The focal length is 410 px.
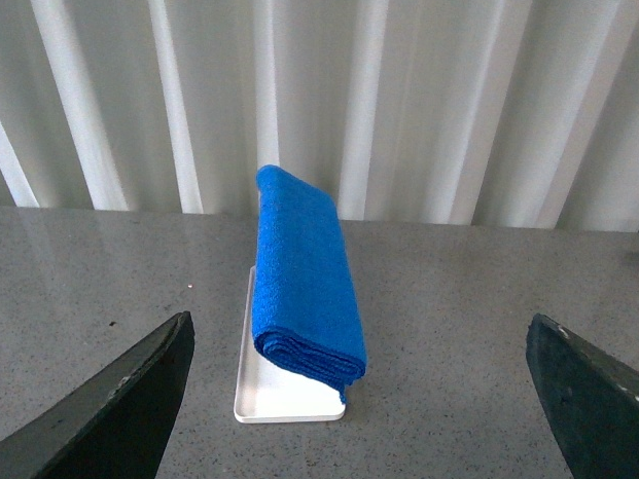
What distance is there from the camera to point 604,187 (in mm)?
730

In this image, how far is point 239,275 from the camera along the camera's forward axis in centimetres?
58.6

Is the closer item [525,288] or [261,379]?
[261,379]

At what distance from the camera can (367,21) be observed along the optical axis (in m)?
0.559

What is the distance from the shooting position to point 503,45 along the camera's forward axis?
574mm

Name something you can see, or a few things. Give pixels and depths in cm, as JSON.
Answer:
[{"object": "towel", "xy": [304, 273], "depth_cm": 35.9}]

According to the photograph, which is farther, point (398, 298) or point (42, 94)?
point (42, 94)

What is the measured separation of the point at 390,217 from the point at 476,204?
0.164 meters

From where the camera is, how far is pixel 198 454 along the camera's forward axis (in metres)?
0.356

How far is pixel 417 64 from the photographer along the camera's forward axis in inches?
24.08

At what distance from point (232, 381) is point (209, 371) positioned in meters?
0.030

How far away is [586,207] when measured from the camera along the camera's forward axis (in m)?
0.759

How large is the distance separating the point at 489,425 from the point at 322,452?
167 millimetres

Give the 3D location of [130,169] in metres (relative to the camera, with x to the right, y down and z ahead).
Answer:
(-0.326, -0.121, 0.705)

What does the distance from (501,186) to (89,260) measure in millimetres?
702

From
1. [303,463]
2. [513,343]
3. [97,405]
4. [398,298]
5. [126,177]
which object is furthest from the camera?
[126,177]

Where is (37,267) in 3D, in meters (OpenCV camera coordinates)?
(-0.405, 0.041, 0.584)

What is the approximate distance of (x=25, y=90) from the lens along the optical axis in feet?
2.103
